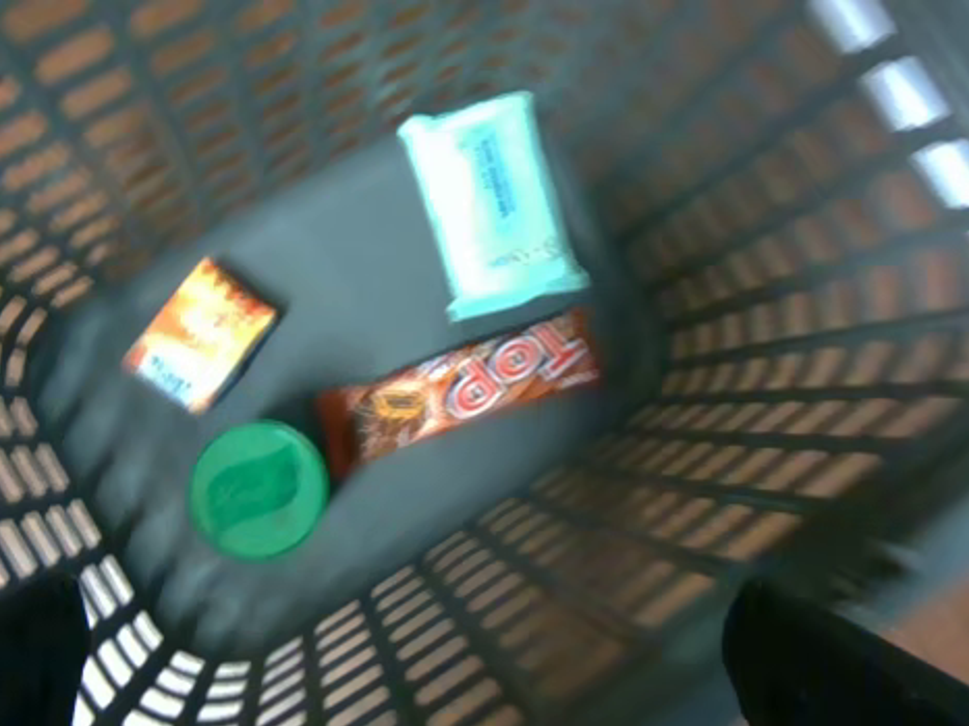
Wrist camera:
Judging by the camera image, is 'the gripper is not to the right of the green-lidded jar' false or true? Answer: false
If the column index for the pale green plastic packet at pixel <472, 146> were accidentally copied from the green-lidded jar, would it be too large or too small, with columns numbered left to right? Answer: too small
